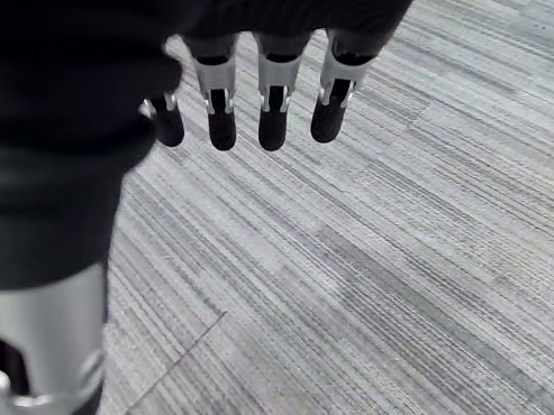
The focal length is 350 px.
Input: Point column 84, row 241 to point column 23, row 68, how far? I need it in cm. Answer in JSON.
Output: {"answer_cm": 3}
Input: Find the depth of point column 228, row 120. I need it in cm. Answer in JSON.
Output: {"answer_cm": 19}
Input: Of the two, point column 84, row 241 and point column 192, row 43, which is closest to the camera? Answer in JSON.
Output: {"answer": "point column 84, row 241"}
Input: What distance separates point column 42, row 283 from the camera? I need it in cm. Answer in JSON.
Output: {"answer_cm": 7}
Input: How far is point column 244, row 0 away from point column 228, row 120? I need it in cm. Answer in JSON.
Output: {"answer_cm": 12}
Input: Tell me the distance from the viewpoint to point column 244, row 0. I need it in cm. Answer in JSON.
Output: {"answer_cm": 7}
Input: Tell me the distance between the camera and point column 23, row 68. I need it in cm. Answer in JSON.
Output: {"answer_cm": 5}
